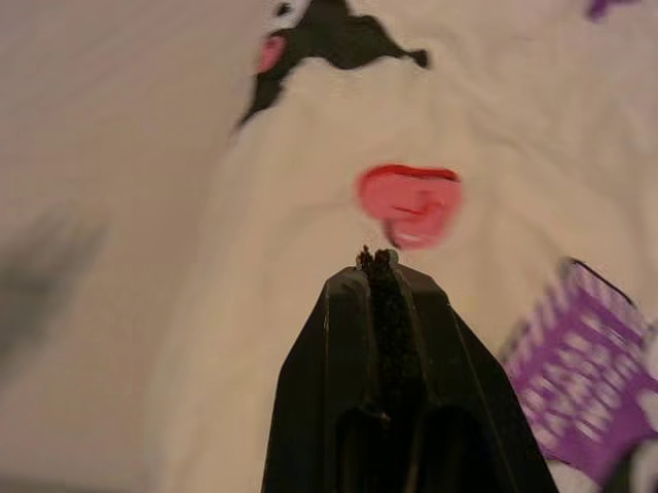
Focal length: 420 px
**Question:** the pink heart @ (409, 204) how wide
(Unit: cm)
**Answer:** Approx. 6.3 cm.

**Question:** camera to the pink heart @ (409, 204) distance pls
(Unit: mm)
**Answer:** Approx. 270 mm.

